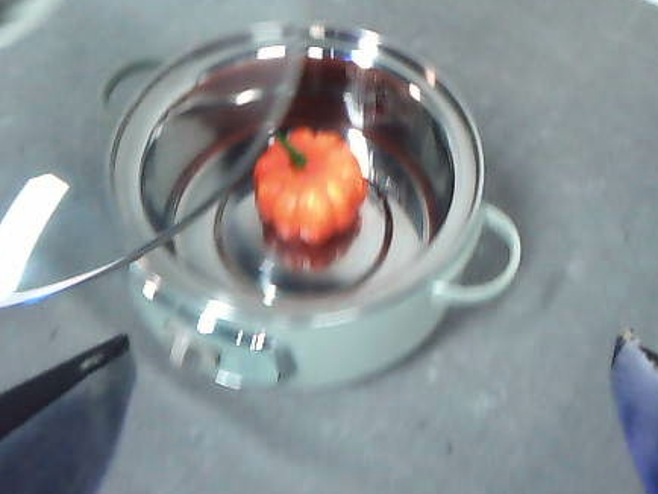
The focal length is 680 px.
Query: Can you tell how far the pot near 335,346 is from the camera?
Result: That's 0.409 metres.
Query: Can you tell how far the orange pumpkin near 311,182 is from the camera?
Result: That's 0.453 metres.
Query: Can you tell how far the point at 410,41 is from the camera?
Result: That's 0.666 metres.
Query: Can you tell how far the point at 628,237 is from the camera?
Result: That's 0.560 metres.
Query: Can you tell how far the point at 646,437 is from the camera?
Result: That's 0.112 metres.
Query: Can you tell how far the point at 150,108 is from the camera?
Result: That's 0.463 metres.
